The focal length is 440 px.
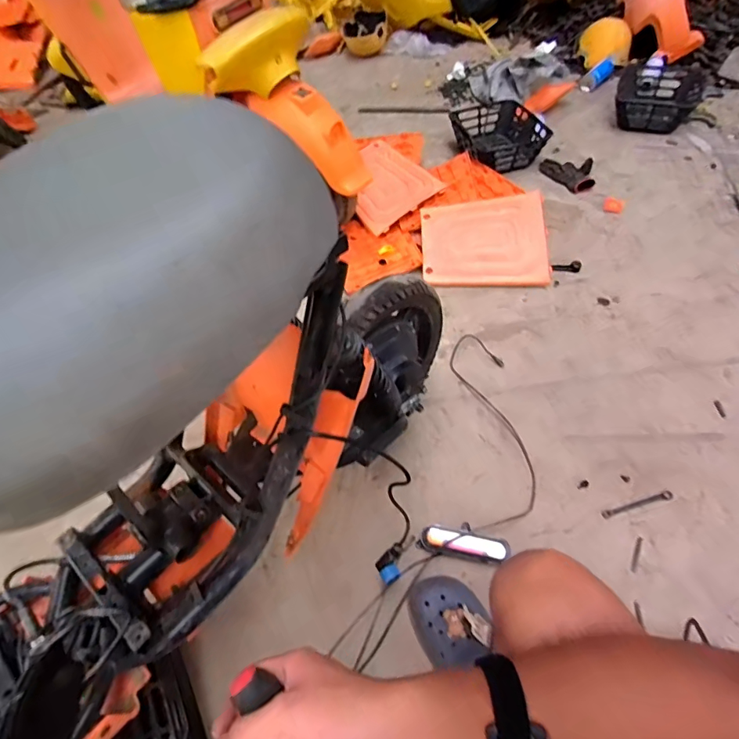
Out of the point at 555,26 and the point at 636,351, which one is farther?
the point at 555,26

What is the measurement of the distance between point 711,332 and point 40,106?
2882 millimetres

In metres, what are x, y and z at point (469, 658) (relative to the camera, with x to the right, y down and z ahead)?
(0.143, 0.414, 0.634)

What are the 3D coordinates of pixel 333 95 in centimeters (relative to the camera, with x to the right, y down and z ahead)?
(-16.5, -124.0, 200.7)

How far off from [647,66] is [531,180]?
96.6 cm

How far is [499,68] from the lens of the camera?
1.789 metres

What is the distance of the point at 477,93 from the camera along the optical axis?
1891 millimetres

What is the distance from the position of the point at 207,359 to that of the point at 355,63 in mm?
2413

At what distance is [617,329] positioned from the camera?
1.093 metres

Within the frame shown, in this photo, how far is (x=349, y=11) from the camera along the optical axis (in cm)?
225.8

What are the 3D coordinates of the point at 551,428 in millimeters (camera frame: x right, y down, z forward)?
(382, 124, 930)

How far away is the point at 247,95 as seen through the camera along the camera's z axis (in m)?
1.101

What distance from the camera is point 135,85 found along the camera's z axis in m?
1.542

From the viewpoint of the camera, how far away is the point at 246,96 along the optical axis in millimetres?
1108

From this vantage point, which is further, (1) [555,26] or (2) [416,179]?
(1) [555,26]

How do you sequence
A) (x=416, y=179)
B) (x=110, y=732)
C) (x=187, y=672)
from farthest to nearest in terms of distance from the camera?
(x=416, y=179) > (x=187, y=672) > (x=110, y=732)

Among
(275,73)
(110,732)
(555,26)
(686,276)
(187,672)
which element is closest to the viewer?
(110,732)

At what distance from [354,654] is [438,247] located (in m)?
0.963

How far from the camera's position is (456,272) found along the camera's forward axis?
120.7cm

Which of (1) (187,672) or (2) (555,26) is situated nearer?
(1) (187,672)

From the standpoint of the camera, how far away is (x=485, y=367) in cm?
102.7

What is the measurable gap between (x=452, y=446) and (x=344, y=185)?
2.351ft

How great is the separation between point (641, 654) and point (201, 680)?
0.695 metres
